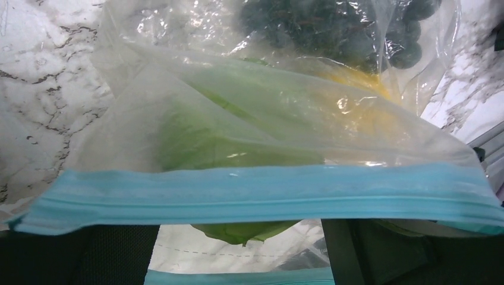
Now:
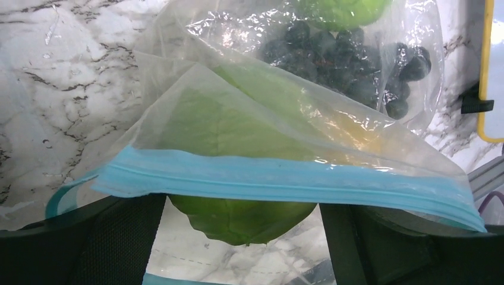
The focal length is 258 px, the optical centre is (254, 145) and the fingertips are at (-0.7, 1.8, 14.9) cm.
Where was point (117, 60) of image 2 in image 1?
[83, 42]
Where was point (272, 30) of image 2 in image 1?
out of view
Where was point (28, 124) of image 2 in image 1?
[8, 122]
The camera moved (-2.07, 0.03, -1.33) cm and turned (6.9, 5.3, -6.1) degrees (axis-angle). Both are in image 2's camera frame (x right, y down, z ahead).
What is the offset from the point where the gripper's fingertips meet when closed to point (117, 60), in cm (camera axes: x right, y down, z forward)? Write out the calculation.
In image 1: (83, 42)
Lens distortion: small
Without the rotation = (83, 42) rotated by (-6.9, -5.3, 6.1) degrees = (66, 52)
Parallax in x = 66 - 117 = -51 px
Pixels from centre = 66 - 254 = -188 px
Depth = (focal length * move right - pixels from centre * move ahead) / parallax = (258 * (-2.07) - (-188) * (-1.33)) / (-51) = (-534.06 - 250.04) / (-51) = -784.1 / (-51) = 15.4 cm
Right of the camera ≈ -8.3 cm
Down from the camera ≈ -5.2 cm
Offset = (right, down, depth) - fingertips = (-8.3, -5.2, 15.4) - (-0.7, 1.8, 14.9) = (-7.6, -7.0, 0.5) cm
Is that point where the fingertips would close? no
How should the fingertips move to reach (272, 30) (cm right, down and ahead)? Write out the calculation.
In image 1: out of view, so can't triangulate
Estimated depth ≈ 18.2 cm
Right of the camera = (x - centre x) * depth / focal length = (272 - 254) * 18.2 / 258 = 1.3 cm
Down from the camera = (y - centre y) * depth / focal length = (30 - 145) * 18.2 / 258 = -8.1 cm
Offset = (right, down, depth) - fingertips = (1.3, -8.1, 18.2) - (-0.7, 1.8, 14.9) = (2.0, -9.9, 3.3) cm
Is that point where the fingertips would close? no
